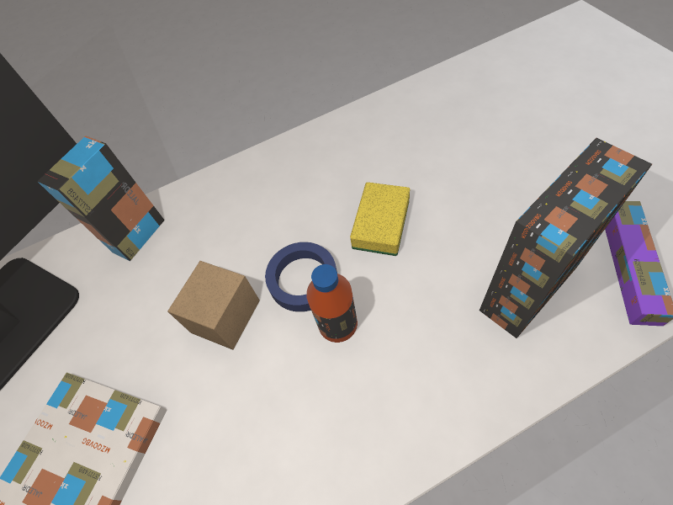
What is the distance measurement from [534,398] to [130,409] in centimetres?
51.5

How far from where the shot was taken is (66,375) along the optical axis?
1.963 ft

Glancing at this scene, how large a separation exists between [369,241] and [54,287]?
0.509m

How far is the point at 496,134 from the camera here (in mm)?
771

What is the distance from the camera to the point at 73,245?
74.6 centimetres

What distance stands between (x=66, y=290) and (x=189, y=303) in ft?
0.861

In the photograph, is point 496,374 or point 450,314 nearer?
point 496,374

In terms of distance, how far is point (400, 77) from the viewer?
7.389 ft

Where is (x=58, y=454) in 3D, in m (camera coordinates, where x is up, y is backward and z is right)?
(-0.255, -0.544, -0.350)

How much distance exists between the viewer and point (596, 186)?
1.415 feet

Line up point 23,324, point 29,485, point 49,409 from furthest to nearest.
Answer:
point 23,324 → point 49,409 → point 29,485

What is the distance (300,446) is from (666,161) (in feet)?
2.350

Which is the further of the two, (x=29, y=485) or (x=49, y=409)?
(x=49, y=409)

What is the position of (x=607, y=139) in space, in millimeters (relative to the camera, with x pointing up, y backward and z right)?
(193, -737, 463)

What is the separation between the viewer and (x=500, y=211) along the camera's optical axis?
68.5 centimetres

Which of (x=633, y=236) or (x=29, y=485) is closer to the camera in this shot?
(x=29, y=485)

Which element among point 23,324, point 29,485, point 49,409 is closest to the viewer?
point 29,485

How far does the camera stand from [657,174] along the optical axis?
0.688m

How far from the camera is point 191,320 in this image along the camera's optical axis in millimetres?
556

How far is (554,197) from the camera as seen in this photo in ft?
1.410

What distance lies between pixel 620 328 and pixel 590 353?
5.7cm

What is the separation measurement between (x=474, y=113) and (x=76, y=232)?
0.752 meters

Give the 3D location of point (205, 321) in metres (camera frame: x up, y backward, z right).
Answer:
(-0.088, -0.553, -0.167)
